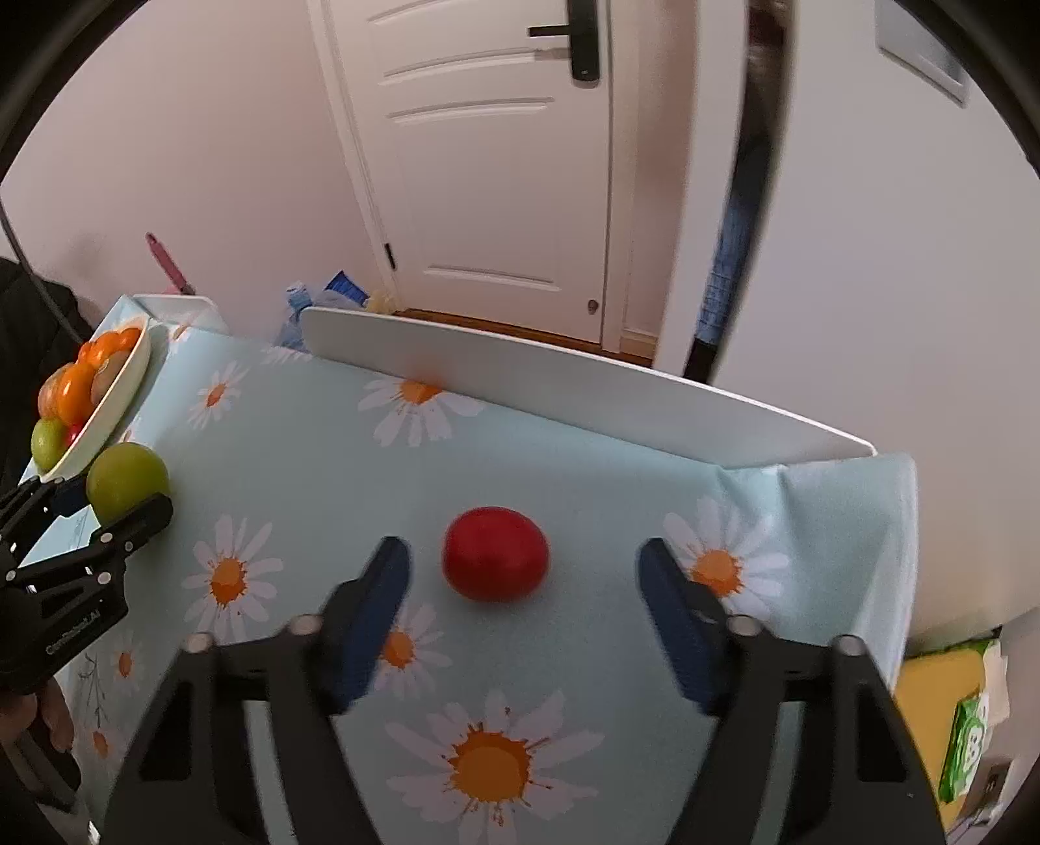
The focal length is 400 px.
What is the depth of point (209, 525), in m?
0.150
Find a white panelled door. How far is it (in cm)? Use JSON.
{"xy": [494, 169], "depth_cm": 86.8}
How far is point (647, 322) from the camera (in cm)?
110.0
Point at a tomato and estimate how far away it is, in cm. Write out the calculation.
Location: (494, 553)
Edge pixels: (442, 554), (549, 554)
Size in pixels = 549 - 442 = 107 px
Physical size: about 3.3 cm
Depth = focal length * physical size / size in pixels = 400 * 3.3 / 107 = 12.3 cm
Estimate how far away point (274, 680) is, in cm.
5.4
